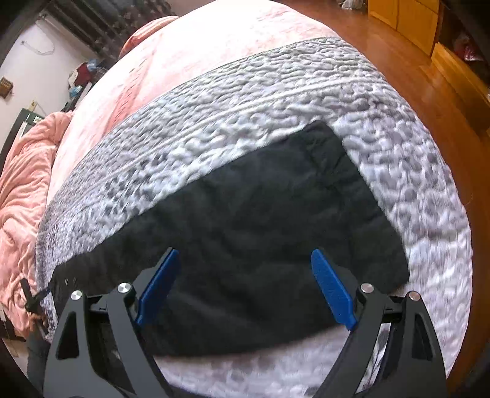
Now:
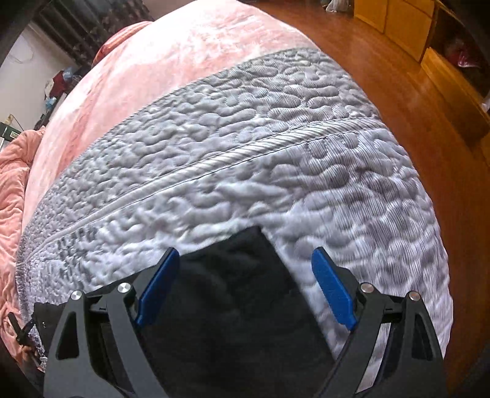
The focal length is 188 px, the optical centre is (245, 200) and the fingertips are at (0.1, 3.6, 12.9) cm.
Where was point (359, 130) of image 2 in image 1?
[372, 83]
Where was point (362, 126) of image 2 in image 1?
[374, 81]
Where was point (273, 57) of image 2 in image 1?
[310, 42]
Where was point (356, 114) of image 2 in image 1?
[370, 75]
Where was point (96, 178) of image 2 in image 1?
[166, 117]
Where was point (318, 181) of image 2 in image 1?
[351, 105]
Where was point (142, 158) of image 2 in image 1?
[220, 98]
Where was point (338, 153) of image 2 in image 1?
[361, 92]
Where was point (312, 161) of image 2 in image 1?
[346, 95]
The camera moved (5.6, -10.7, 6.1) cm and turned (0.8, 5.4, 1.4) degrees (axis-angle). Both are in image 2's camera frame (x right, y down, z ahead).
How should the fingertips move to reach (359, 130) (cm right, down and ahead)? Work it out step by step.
In image 1: (372, 83)
Lens distortion: too large to triangulate
Depth ≈ 14.6 cm
Right of the camera ≈ 10.9 cm
Down from the camera ≈ -6.7 cm
Offset = (right, down, depth) - fingertips = (10.9, -6.7, 14.6) - (0.1, 3.6, 12.9) = (10.8, -10.3, 1.7) cm
If I closed now, would that point be between the fingertips? no
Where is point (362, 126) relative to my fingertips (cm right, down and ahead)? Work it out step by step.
In image 1: (374, 81)
Lens distortion: too large to triangulate
Depth ≈ 14.6 cm
Right of the camera ≈ 11.3 cm
Down from the camera ≈ -7.2 cm
Offset = (right, down, depth) - fingertips = (11.3, -7.2, 14.6) - (0.1, 3.6, 12.9) = (11.2, -10.8, 1.7) cm
If I closed now, would that point be between the fingertips? no
